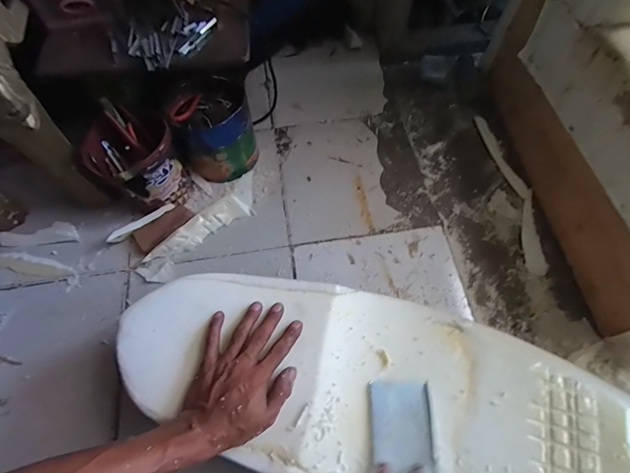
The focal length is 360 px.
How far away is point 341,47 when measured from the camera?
0.92m

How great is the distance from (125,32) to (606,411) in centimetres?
83.1

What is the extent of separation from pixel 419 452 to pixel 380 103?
2.291 feet

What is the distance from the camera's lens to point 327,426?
1.453ft

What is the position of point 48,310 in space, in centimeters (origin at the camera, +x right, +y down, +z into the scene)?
(-46.0, 12.8, 62.8)

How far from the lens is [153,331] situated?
0.48 metres

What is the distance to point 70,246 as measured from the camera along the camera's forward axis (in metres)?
0.68

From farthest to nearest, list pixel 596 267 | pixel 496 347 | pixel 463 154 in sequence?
pixel 463 154 → pixel 596 267 → pixel 496 347

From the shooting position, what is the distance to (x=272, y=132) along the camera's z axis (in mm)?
809

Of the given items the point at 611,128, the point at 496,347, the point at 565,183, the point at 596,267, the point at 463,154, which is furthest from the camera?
the point at 463,154

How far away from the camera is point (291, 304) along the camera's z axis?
0.51 meters

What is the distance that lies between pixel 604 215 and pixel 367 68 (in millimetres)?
596

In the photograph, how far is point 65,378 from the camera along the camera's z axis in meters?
0.58

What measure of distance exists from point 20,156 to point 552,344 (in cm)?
107.6

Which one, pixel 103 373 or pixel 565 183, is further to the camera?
pixel 565 183

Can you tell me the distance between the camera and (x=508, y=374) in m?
0.46

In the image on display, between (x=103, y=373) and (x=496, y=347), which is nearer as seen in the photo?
(x=496, y=347)

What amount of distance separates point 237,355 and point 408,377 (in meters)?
0.22

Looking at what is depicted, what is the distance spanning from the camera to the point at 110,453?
350 mm

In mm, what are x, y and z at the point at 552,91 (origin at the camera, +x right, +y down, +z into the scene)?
(427, -260, 654)

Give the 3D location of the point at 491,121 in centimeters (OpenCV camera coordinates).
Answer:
(39.5, -25.6, 81.3)

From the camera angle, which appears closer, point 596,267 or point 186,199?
point 596,267

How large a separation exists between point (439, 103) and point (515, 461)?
0.72 meters
